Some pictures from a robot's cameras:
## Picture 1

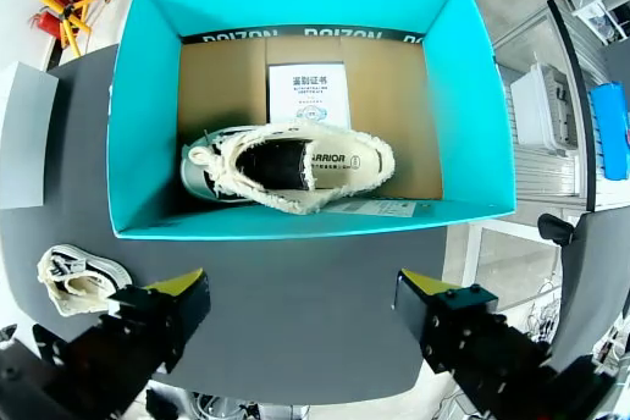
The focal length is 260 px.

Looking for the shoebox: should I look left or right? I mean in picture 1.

left

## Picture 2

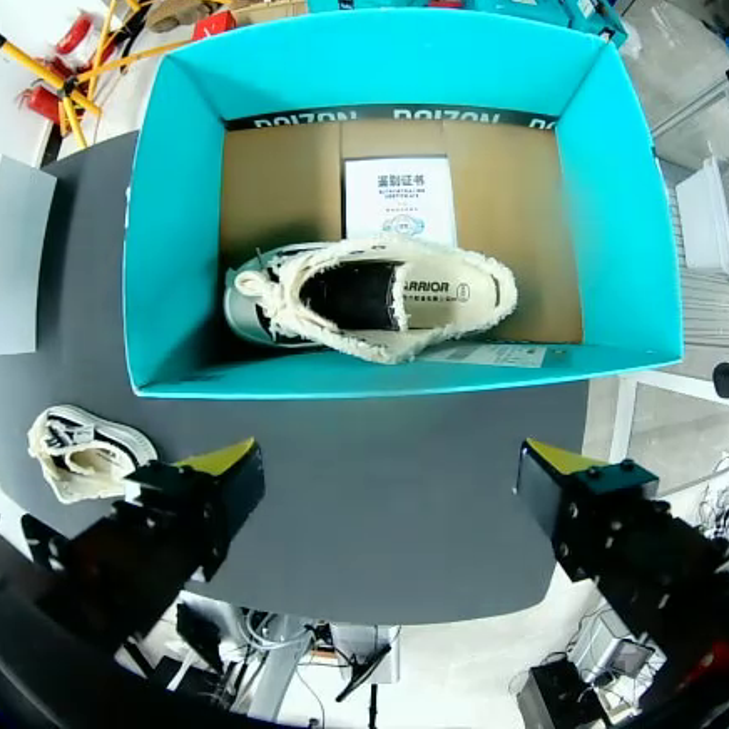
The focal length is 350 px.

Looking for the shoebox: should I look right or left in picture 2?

left

